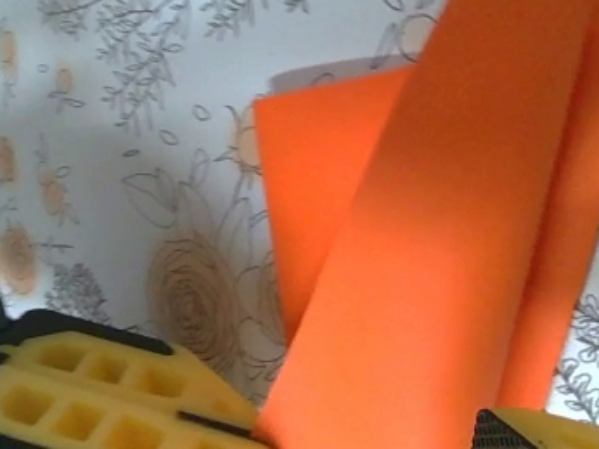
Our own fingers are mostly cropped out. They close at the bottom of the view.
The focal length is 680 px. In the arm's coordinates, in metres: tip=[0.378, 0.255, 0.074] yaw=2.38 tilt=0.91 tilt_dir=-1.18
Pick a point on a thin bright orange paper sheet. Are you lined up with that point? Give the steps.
Thin bright orange paper sheet: pixel (438, 189)
Where the gripper would land if it went straight down: (385, 373)
Gap right in the picture ≈ 0.009 m
Gap up in the picture ≈ 0.033 m
Picture right, in the arm's axes = (cos(yaw), sin(yaw)) = (cos(2.38), sin(2.38)) = (-0.724, 0.690)
Picture up, in the arm's axes = (-sin(yaw), cos(yaw)) = (-0.690, -0.724)
Move = gap right × picture right + gap up × picture up = 0.009 × (-0.724, 0.690) + 0.033 × (-0.690, -0.724) = (-0.029, -0.018) m
Goal = tip + move = (0.378, 0.255) + (-0.029, -0.018) = (0.349, 0.237) m
Distance to move = √((-0.029)² + (-0.018)²) = 0.034 m
Lined up (within 0.02 m)? 0.034 ≥ 0.02, so no
